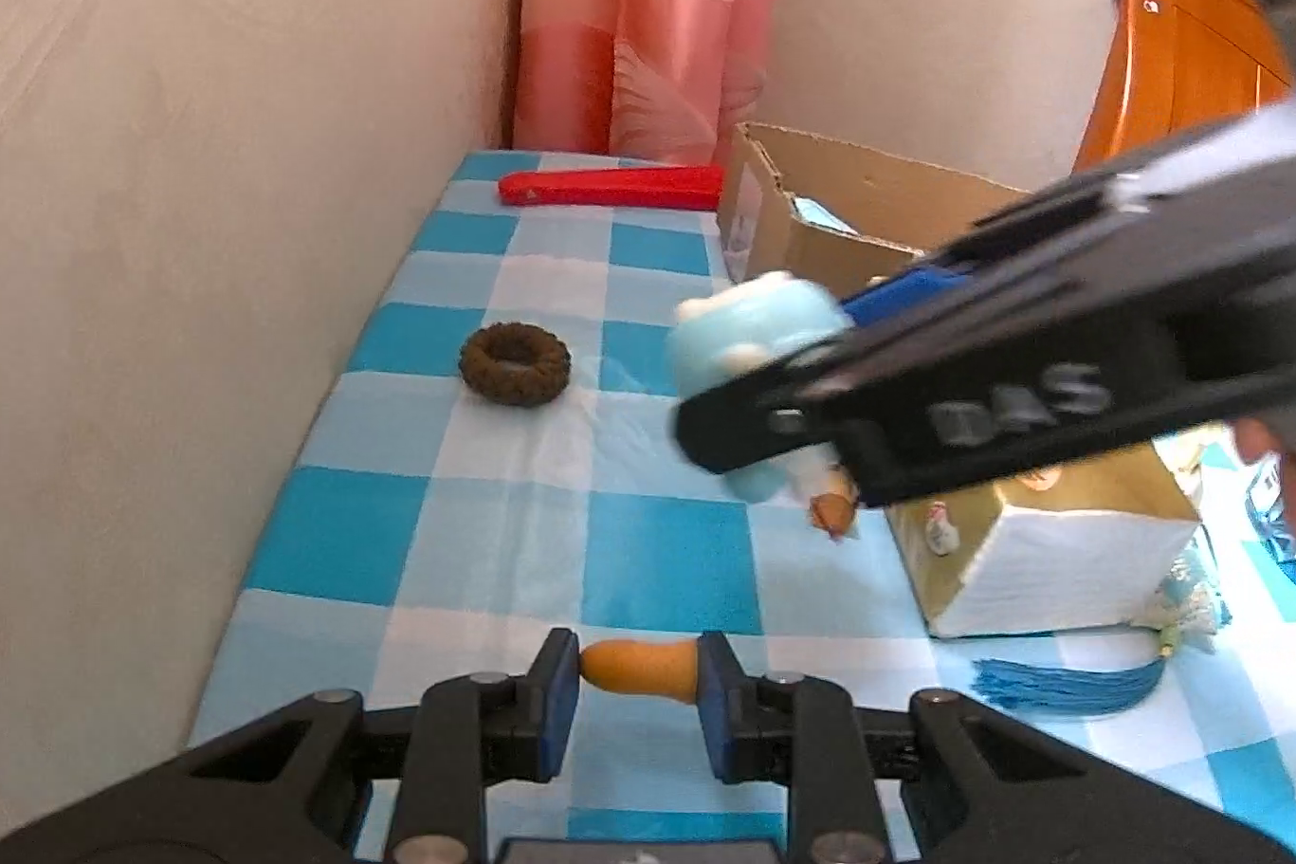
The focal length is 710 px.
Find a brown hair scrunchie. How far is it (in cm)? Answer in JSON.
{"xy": [517, 366], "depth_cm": 28.9}
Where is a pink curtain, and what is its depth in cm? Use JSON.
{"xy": [648, 4], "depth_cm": 47.4}
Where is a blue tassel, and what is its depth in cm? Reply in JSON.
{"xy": [1065, 682], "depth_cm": 19.9}
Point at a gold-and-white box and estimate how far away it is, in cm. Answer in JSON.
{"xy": [1055, 563], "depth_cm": 19.0}
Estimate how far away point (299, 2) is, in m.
0.170
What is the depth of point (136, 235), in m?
0.124
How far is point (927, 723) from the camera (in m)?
0.085
